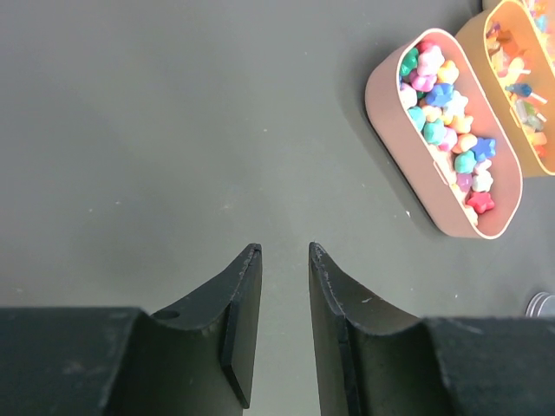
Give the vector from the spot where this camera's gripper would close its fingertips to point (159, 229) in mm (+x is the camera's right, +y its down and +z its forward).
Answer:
(-77, -6, 60)

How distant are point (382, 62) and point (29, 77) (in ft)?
0.818

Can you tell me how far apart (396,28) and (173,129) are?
238 millimetres

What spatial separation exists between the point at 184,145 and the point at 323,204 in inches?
4.49

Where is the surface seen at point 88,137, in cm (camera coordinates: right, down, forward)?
(-11.1, -4.1, 19.3)

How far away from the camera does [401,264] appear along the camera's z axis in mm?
307

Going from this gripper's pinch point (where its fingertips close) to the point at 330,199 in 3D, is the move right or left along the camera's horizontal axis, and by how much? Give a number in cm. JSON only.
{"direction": "right", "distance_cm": 3.8}

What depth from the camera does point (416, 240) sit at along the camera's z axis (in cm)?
31.7

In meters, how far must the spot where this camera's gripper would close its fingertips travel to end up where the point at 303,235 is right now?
0.110

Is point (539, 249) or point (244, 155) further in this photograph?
point (539, 249)

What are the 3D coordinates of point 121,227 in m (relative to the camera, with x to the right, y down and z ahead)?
(-0.094, 0.011, 0.199)

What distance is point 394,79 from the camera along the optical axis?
256 mm

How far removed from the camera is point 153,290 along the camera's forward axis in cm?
20.6

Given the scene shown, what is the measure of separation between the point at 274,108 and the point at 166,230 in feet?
0.385

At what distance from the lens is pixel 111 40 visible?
0.201 metres

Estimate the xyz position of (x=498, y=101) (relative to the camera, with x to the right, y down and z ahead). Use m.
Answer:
(0.213, -0.105, 0.330)

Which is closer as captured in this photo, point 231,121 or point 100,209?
point 100,209

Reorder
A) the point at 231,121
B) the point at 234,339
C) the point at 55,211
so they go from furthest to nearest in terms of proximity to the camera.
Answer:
the point at 231,121, the point at 55,211, the point at 234,339

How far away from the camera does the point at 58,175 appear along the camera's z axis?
0.607 ft

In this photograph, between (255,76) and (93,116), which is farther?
(255,76)

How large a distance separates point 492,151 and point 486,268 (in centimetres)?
13.1

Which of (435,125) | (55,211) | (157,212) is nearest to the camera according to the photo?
(55,211)

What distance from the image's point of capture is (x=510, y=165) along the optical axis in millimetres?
332

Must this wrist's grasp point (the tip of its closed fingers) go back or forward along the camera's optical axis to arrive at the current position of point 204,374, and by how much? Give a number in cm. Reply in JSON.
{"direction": "back", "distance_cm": 9.2}

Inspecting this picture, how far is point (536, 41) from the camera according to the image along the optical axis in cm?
36.0

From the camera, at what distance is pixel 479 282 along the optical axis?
0.360m

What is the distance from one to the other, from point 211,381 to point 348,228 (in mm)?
229
